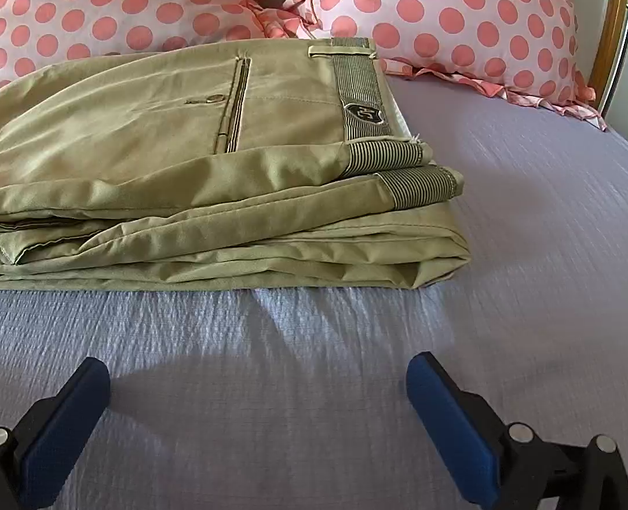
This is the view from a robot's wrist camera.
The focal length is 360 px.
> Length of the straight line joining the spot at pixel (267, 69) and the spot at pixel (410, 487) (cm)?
25.1cm
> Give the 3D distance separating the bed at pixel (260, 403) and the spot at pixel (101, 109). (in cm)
20.2cm
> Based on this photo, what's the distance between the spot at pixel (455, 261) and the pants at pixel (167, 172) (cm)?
11.8cm
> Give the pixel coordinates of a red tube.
not visible
